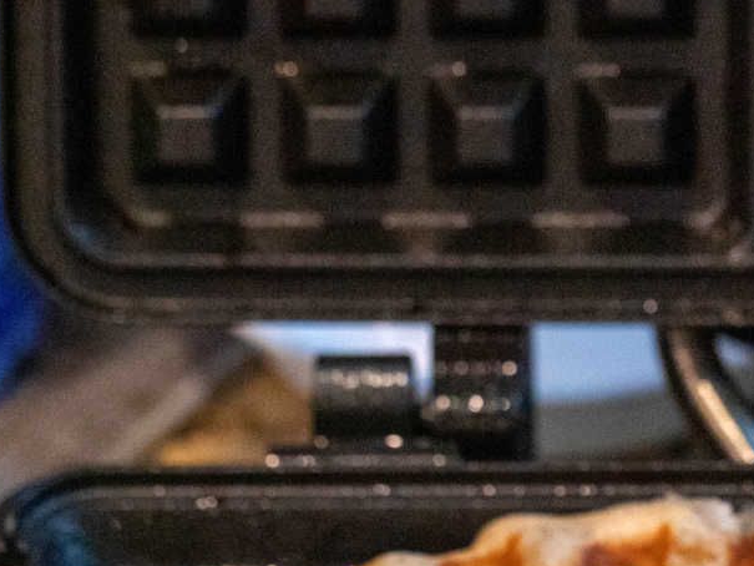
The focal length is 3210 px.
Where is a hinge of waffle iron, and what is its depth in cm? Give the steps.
Location: (415, 420)
Edges: (269, 455), (530, 382)
Apparent span = sqrt((530 - 269)^2 + (455 - 382)^2) = 271 px
Actual span: about 4.5 cm
Distance = focal length * actual span / apparent span = 3210 * 4.5 / 271 = 53.3 cm
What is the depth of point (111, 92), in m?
0.53
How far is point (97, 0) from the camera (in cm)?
52.7
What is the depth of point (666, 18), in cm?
52.7
